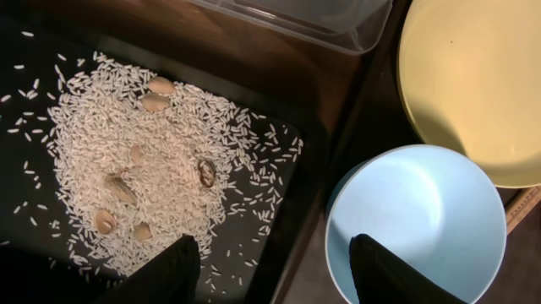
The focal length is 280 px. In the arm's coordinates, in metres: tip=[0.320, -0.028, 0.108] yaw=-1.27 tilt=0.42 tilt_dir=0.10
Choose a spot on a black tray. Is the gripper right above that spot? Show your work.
Black tray: at (23, 256)
Going straight down, the gripper lands at: (257, 189)
Offset right in the image ~ -0.174 m
Offset up in the image ~ -0.051 m
Image right, in the arm's axes = (cos(yaw), sin(yaw)) = (cos(-1.27), sin(-1.27)) = (0.296, -0.955)
Image up, in the arm's axes = (-sin(yaw), cos(yaw)) = (0.955, 0.296)
Move = offset right * image right + offset up * image up = -0.174 * (0.296, -0.955) + (-0.051) * (0.955, 0.296) = (-0.100, 0.151) m
Target = tip + move = (0.320, -0.028) + (-0.100, 0.151) = (0.220, 0.123) m
Distance to move = sqrt((-0.100)**2 + 0.151**2) = 0.181 m
Lined up (within 0.02 m)? 0.181 >= 0.02, so no
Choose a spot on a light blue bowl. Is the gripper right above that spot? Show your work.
Light blue bowl: at (416, 198)
Going straight down, the gripper lands at: (257, 189)
Offset right in the image ~ 0.126 m
Offset up in the image ~ -0.009 m
Image right, in the arm's axes = (cos(yaw), sin(yaw)) = (cos(-1.27), sin(-1.27)) = (0.296, -0.955)
Image up, in the arm's axes = (-sin(yaw), cos(yaw)) = (0.955, 0.296)
Move = offset right * image right + offset up * image up = 0.126 * (0.296, -0.955) + (-0.009) * (0.955, 0.296) = (0.029, -0.123) m
Target = tip + move = (0.320, -0.028) + (0.029, -0.123) = (0.349, -0.151) m
Distance to move = sqrt(0.029**2 + (-0.123)**2) = 0.126 m
Lined up (within 0.02 m)? 0.126 >= 0.02, so no
